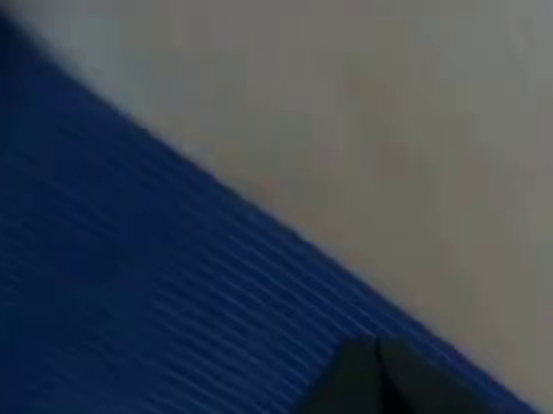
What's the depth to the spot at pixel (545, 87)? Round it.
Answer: 15 centimeters
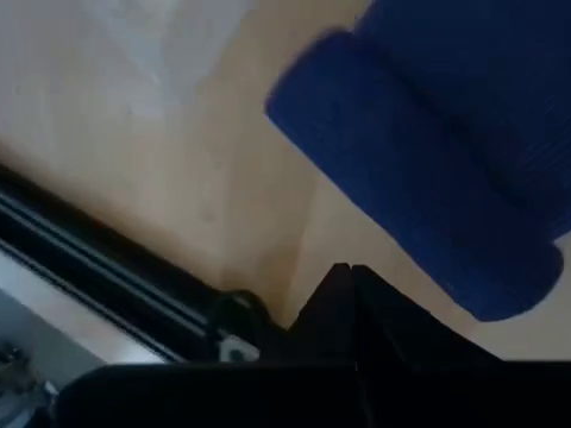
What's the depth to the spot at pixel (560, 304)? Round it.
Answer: 13 centimeters
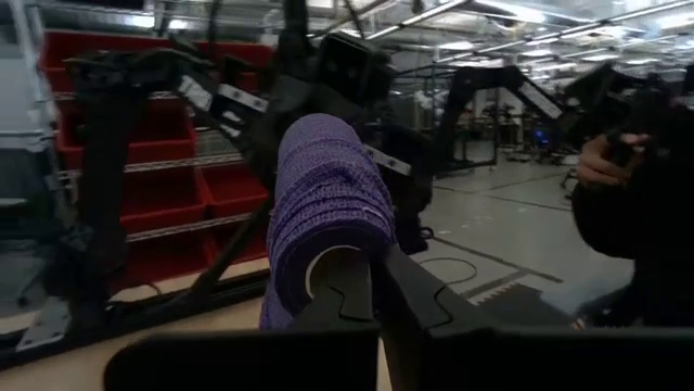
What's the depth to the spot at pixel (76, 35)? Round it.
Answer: 159 centimeters
